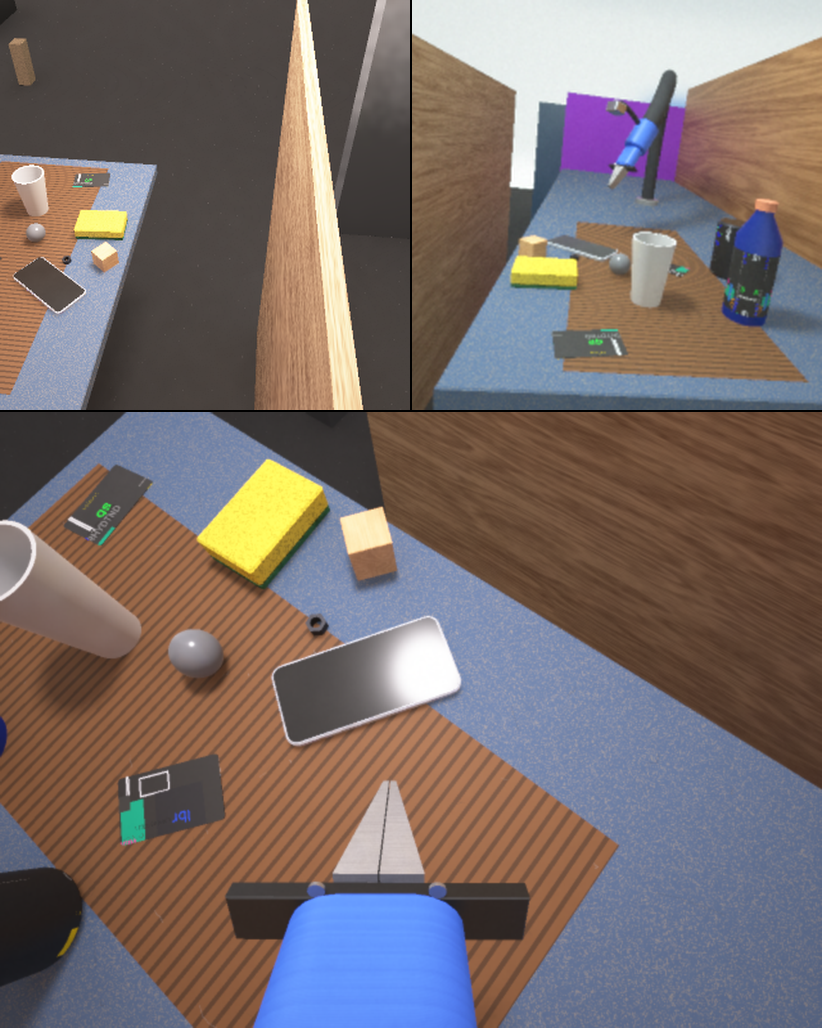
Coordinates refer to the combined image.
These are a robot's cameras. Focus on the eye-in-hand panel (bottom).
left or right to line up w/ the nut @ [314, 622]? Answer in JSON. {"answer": "left"}
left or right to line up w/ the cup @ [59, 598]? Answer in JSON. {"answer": "left"}
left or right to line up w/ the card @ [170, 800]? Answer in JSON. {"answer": "left"}
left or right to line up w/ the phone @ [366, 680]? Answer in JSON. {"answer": "left"}
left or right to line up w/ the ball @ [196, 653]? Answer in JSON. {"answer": "left"}
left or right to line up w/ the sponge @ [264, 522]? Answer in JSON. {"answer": "left"}
